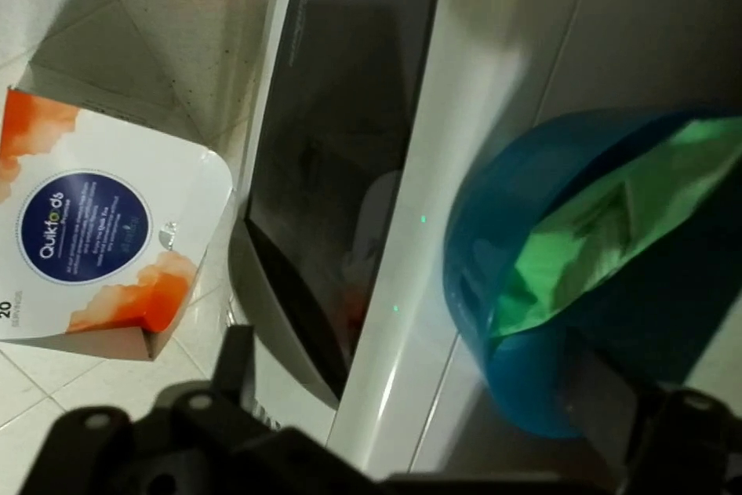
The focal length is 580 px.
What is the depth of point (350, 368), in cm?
25.5
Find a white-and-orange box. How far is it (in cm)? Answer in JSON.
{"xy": [110, 189], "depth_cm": 30.0}
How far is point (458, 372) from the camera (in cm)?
24.3
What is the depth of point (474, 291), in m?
0.19
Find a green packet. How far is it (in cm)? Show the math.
Position in the image: (629, 209)
Opposite edges: (609, 172), (658, 239)
Span in pixels = sqrt((658 - 609)^2 + (239 - 172)^2) = 83 px
Physical span ≈ 2.3 cm
Depth = focal length * physical span / span in pixels = 580 * 2.3 / 83 = 16.1 cm
